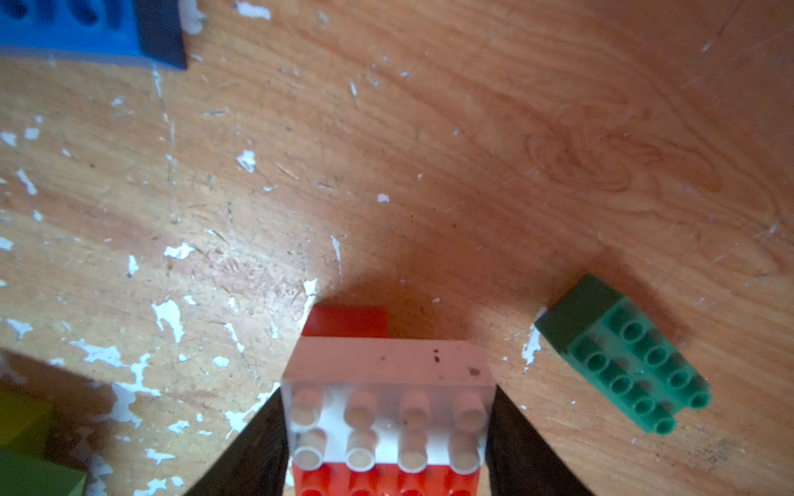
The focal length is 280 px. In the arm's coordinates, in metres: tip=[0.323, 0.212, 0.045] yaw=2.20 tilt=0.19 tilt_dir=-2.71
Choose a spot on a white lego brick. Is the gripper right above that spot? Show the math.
White lego brick: at (381, 400)
Where the gripper would land: (391, 401)
Gap right in the image ≈ -0.003 m
Gap up in the image ≈ 0.012 m
Image right, in the arm's axes = (cos(yaw), sin(yaw)) = (cos(2.20), sin(2.20)) = (-0.589, 0.808)
Image up, in the arm's axes = (-sin(yaw), cos(yaw)) = (-0.808, -0.589)
Move = gap right × image right + gap up × image up = -0.003 × (-0.589, 0.808) + 0.012 × (-0.808, -0.589) = (-0.008, -0.009) m
Goal = tip + move = (0.323, 0.212) + (-0.008, -0.009) = (0.315, 0.203) m
Length of the move = √((-0.008)² + (-0.009)²) = 0.012 m
Lined up (within 0.02 m)? 0.012 < 0.02, so yes
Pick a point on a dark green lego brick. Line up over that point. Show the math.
Dark green lego brick: at (596, 329)
Where the gripper would land: (391, 401)
Gap right in the image ≈ 0.079 m
Gap up in the image ≈ 0.017 m
Image right, in the arm's axes = (cos(yaw), sin(yaw)) = (cos(2.20), sin(2.20)) = (-0.589, 0.808)
Image up, in the arm's axes = (-sin(yaw), cos(yaw)) = (-0.808, -0.589)
Move = gap right × image right + gap up × image up = 0.079 × (-0.589, 0.808) + 0.017 × (-0.808, -0.589) = (-0.060, 0.054) m
Goal = tip + move = (0.323, 0.212) + (-0.060, 0.054) = (0.263, 0.266) m
Length of the move = √((-0.060)² + 0.054²) = 0.081 m
Already lined up (within 0.02 m)? 0.081 ≥ 0.02, so no
